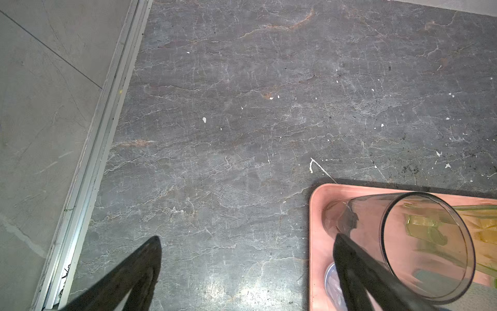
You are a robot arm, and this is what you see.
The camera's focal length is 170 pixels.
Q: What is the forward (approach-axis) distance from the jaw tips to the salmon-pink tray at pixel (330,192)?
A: Approx. 16.7 cm.
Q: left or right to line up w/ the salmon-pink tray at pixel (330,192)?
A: Right.
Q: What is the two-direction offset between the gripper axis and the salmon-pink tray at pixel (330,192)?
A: Right 14.1 cm; down 10.6 cm.
